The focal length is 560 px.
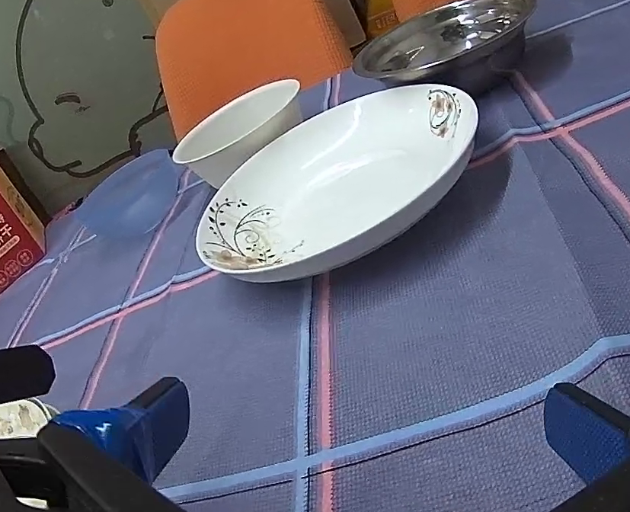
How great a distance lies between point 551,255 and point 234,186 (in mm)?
222

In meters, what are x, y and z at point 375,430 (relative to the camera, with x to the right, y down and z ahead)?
(0.021, 0.063, 0.197)

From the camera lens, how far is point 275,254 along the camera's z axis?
1.053 feet

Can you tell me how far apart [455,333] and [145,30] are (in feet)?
4.91

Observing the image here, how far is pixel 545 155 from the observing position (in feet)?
0.90

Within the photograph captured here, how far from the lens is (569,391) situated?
11.7 cm

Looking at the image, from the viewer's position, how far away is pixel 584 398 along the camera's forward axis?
111mm

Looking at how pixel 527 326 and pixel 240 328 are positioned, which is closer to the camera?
pixel 527 326

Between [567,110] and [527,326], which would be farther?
[567,110]

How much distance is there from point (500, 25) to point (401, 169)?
0.16 meters

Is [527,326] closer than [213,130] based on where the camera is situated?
Yes

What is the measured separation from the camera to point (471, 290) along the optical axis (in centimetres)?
22.8

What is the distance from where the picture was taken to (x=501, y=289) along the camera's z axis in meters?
0.22

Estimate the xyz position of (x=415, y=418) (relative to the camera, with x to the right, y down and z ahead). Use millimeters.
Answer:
(35, 57, 192)

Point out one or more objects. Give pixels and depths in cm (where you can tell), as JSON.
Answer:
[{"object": "blue plastic bowl", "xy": [131, 200], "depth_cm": 46.0}, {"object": "patterned plate", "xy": [9, 420]}, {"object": "white bowl", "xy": [238, 131]}, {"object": "white floral plate", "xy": [337, 184], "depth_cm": 35.8}, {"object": "steel dish", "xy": [447, 37]}]

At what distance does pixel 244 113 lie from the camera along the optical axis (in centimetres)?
47.5

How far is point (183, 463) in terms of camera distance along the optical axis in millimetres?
232

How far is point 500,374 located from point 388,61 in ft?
1.00
